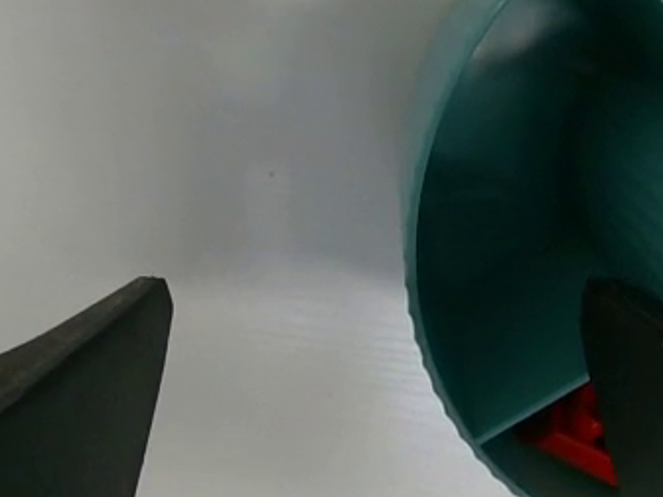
How far is the point at [172, 436] from where the picture was taken in millimeters? Tell me briefly.

Close to 271 millimetres.

Determine whether the point at [330, 474] or the point at [624, 381] is closer to the camera. Answer in a sentence.

The point at [624, 381] is closer to the camera.

Depth check: is the point at [660, 468] in front of the point at [227, 371] from the camera's point of view?

yes

Tell me the distance between the camera and the point at [622, 180]. [millimeters] Answer in a sentence.

I'd estimate 158 millimetres.

